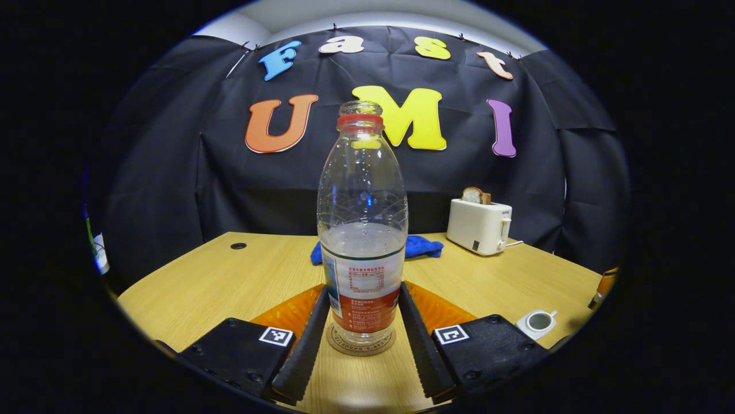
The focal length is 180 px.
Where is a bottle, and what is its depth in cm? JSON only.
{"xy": [362, 230], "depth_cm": 9.4}
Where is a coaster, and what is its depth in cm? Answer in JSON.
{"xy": [360, 344], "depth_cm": 12.1}
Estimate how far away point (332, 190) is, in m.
0.10
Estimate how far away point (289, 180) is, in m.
0.55
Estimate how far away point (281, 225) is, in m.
0.58
